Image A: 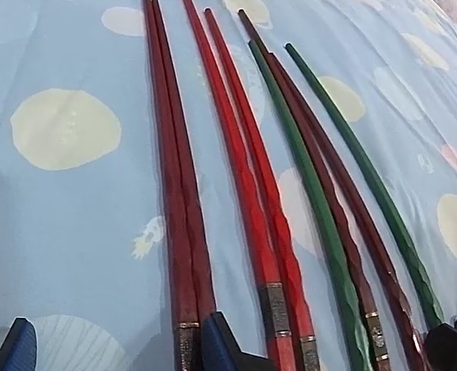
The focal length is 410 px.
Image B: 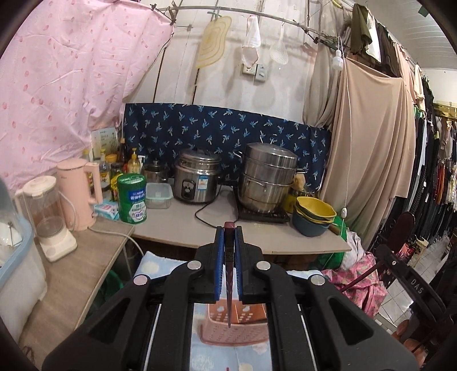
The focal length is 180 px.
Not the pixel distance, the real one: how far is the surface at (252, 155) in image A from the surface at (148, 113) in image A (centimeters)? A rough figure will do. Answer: 5 centimetres.
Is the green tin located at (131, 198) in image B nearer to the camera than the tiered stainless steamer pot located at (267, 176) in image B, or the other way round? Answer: The green tin.
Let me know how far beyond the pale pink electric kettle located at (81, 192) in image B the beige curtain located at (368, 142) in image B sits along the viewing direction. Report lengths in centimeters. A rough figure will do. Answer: 48 centimetres.
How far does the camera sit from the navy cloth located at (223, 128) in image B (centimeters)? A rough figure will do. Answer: 104 centimetres.
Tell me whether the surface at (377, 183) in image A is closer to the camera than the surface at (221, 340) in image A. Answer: No.
